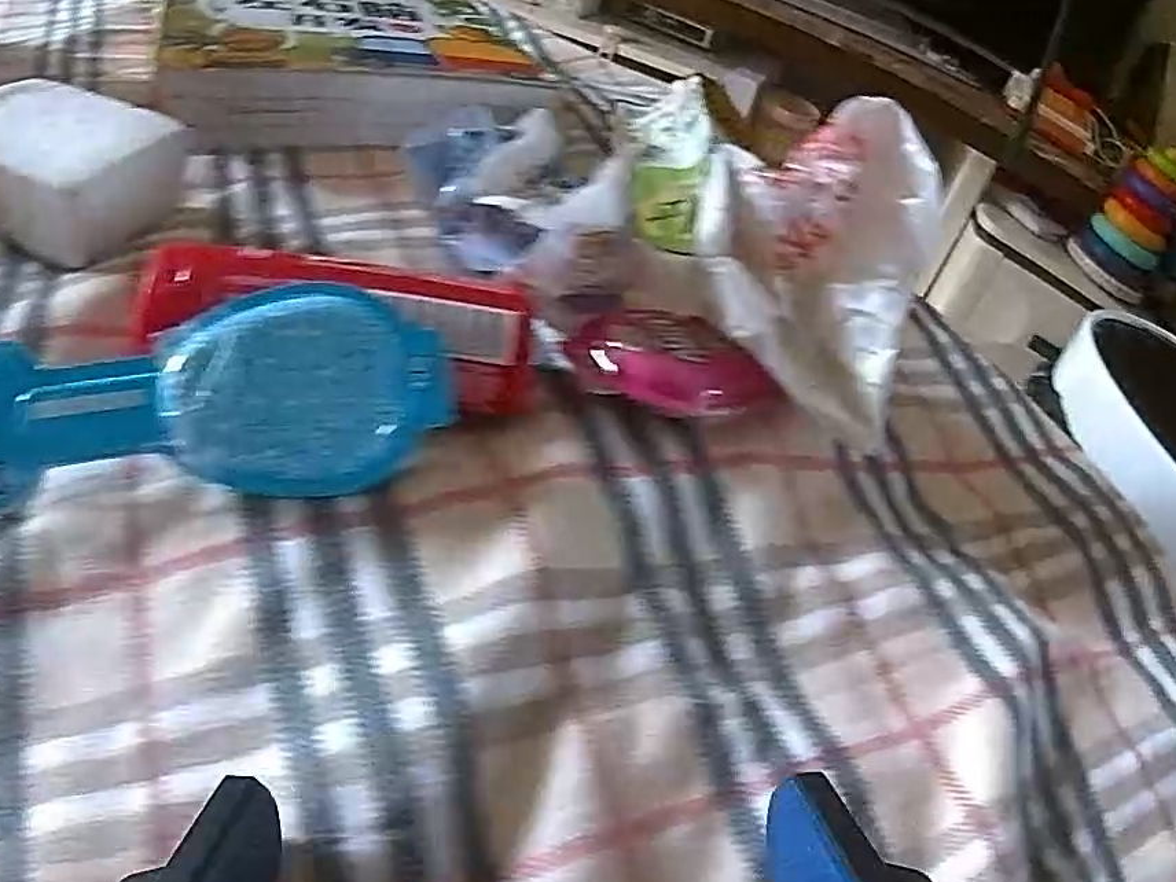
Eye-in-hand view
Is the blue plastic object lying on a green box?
No, the box-like object it overlaps is red.
Along its longest axis, how long is the item at pixel (664, 370) in millimeters? Answer in JSON.
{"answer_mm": 54}
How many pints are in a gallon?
Eight pints
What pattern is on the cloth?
It has a plaid pattern of crossing stripes.
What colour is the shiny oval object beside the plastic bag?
Bright pink
